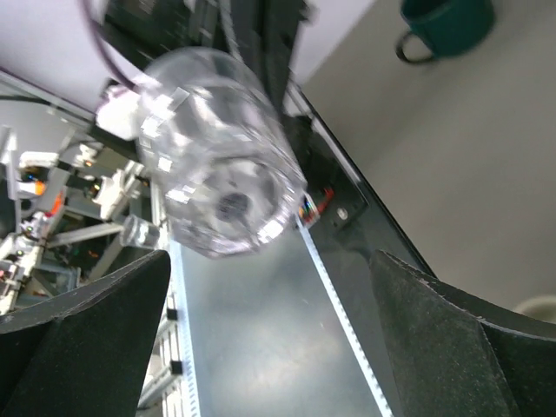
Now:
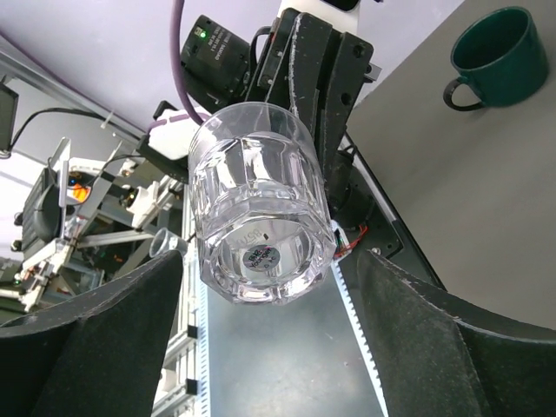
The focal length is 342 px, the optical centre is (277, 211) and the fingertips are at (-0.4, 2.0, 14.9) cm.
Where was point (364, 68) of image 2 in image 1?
[298, 4]
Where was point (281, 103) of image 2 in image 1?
[222, 49]
